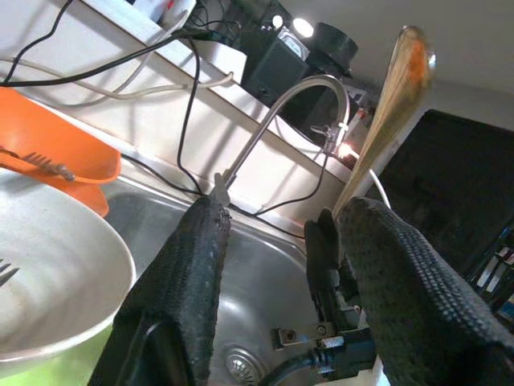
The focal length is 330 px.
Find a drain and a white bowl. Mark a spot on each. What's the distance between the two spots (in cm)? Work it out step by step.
Drain: pixel (243, 366), depth: about 63.7 cm
White bowl: pixel (68, 289), depth: about 23.0 cm
Offset across the image: about 28.9 cm
Depth offset = 63.7 - 23.0 = 40.7 cm
Straight-line distance = sqrt(offset across the image^2 + depth offset^2) = sqrt(28.9^2 + 40.7^2) = 49.9 cm
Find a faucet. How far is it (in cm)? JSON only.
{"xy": [336, 132], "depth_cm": 50.2}
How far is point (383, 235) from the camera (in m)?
0.079
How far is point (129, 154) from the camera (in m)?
0.608
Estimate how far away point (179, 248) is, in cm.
7.3
